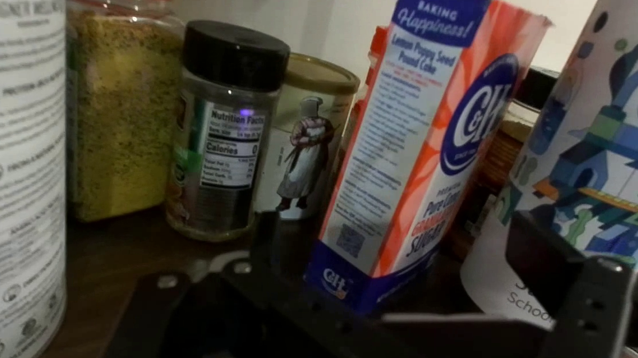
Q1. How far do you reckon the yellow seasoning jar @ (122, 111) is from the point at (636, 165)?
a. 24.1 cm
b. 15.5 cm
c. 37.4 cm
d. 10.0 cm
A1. a

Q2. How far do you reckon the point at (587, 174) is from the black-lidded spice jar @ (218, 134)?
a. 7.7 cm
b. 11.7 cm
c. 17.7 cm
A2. c

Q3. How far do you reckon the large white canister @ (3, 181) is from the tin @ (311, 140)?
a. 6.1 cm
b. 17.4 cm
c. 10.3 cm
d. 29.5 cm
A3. b

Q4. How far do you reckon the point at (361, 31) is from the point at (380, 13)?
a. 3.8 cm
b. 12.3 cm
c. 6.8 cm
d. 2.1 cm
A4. a

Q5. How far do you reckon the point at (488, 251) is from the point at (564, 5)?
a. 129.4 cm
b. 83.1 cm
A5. b

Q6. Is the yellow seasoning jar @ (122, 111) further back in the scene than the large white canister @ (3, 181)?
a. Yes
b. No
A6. a

